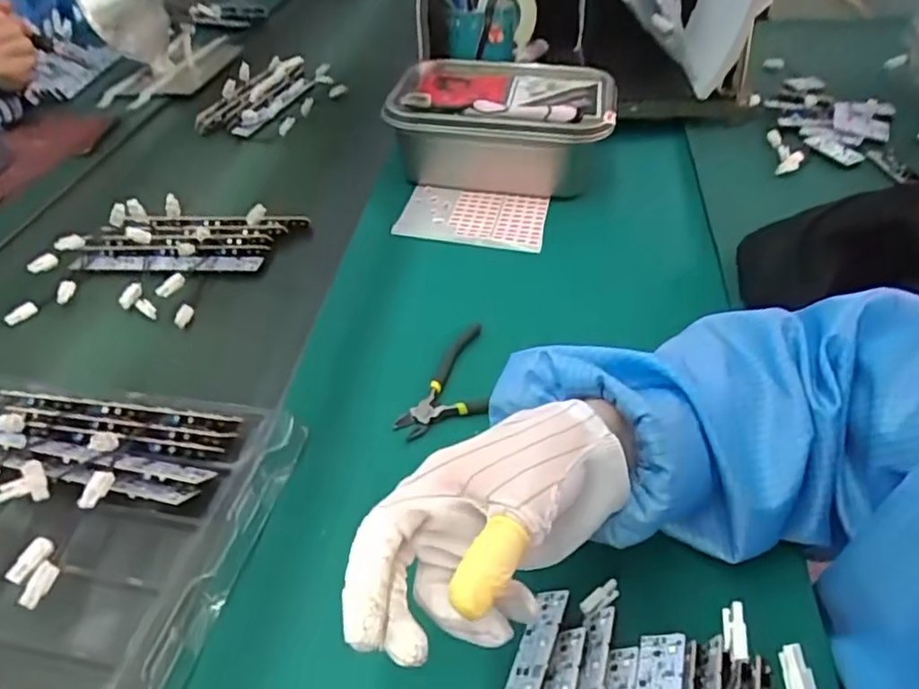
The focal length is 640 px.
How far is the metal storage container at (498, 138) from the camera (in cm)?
72.4
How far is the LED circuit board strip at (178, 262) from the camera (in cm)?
63.3
